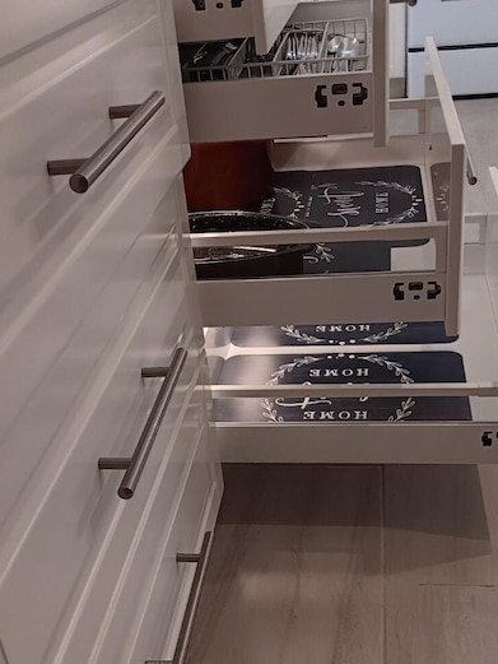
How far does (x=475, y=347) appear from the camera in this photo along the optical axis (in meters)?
1.59

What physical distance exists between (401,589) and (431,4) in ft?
10.0

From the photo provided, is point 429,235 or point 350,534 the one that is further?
point 350,534

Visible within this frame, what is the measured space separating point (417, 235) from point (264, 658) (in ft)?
2.06

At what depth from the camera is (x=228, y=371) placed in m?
1.57

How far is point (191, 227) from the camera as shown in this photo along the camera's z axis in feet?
4.89

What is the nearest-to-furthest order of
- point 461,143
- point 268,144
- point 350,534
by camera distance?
point 461,143, point 350,534, point 268,144

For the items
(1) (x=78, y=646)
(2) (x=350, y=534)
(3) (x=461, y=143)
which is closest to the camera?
(1) (x=78, y=646)

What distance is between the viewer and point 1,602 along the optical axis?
0.55 m

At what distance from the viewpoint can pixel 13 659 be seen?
1.86ft

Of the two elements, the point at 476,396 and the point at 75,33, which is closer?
the point at 75,33

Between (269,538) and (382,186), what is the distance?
0.69 metres

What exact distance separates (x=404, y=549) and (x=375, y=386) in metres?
0.29

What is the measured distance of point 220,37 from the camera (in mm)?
1094

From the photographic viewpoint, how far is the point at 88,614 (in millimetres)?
706

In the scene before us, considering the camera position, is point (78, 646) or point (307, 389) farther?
point (307, 389)

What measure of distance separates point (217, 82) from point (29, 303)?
616mm

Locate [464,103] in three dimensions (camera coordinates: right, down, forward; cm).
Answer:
(92, -97, 384)

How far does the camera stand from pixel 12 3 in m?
0.59

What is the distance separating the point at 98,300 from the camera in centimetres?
75

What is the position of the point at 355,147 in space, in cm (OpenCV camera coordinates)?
(22, -37, 182)

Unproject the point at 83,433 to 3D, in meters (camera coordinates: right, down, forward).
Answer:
(-0.13, 0.08, 0.70)

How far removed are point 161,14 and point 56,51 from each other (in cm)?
36
